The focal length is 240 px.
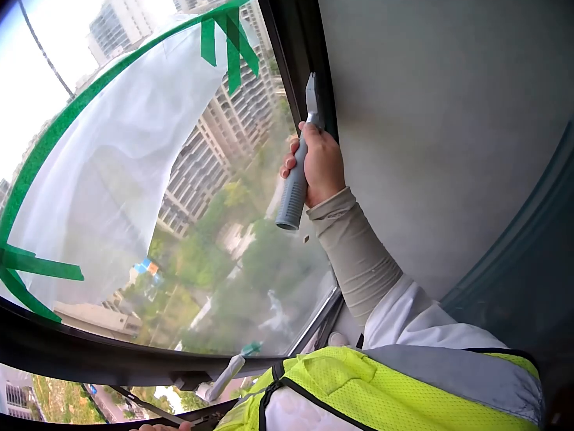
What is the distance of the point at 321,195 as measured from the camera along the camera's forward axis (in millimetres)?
277

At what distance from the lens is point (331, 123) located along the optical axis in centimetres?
39.7

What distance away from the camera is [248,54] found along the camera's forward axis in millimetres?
260

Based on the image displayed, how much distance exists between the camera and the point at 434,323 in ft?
0.726

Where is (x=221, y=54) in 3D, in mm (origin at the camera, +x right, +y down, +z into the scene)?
(-83, -197, 239)

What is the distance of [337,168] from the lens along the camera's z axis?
0.282m

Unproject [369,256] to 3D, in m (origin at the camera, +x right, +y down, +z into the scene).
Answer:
(0.098, 0.048, 0.269)

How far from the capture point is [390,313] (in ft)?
0.827

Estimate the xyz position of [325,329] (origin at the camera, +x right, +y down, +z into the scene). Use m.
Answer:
(0.200, 0.605, 1.162)

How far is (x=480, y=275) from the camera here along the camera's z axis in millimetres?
389

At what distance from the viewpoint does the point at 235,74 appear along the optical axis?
263 millimetres

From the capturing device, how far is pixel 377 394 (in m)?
0.156
